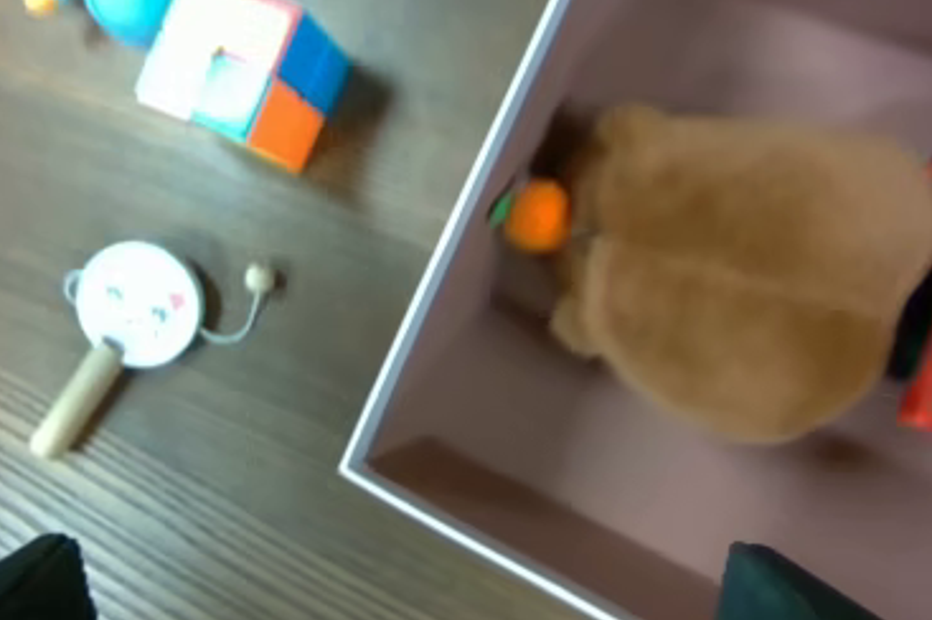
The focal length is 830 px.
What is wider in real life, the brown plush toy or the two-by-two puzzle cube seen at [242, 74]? brown plush toy
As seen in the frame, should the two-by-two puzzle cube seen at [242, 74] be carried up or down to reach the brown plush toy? down
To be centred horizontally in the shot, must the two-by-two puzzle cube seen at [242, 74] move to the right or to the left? right
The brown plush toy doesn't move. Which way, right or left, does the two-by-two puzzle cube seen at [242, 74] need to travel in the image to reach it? right
